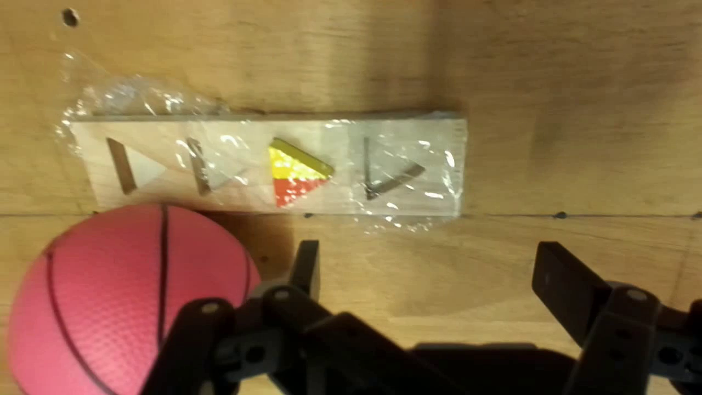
<question>In terms of distance to the camera, which is greater: the wooden board located at [255, 192] or the pink ball located at [109, 285]?</question>
<answer>The wooden board.</answer>
<question>nearer the camera? pixel [233, 345] or pixel [388, 35]</question>
<answer>Pixel [233, 345].</answer>
<question>Give the depth of the yellow-and-red triangle located at [296, 175] relative to the camera. No need to be exact. Don't use digits.</question>
<answer>Eight inches.</answer>
<question>Which has the larger depth value, pixel [126, 86] or pixel [565, 49]?</question>
<answer>Pixel [126, 86].</answer>
<question>Is pixel [545, 332] nearer to the point the photo was taken from than pixel [652, 233]?</question>
<answer>No.</answer>
<question>What's the distance from my viewpoint to pixel [552, 46]? No need to be exact. Don't use digits.</question>
<answer>Seven inches.</answer>
